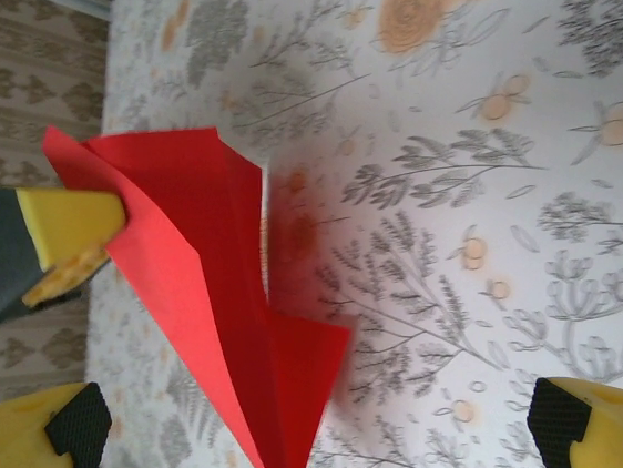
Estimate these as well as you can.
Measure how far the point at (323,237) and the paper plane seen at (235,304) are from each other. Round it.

3 inches.

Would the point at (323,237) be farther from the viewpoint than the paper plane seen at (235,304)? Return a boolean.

True

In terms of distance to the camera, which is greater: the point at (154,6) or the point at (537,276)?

The point at (154,6).

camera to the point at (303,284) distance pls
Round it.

11 inches.

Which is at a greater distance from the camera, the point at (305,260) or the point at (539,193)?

The point at (305,260).

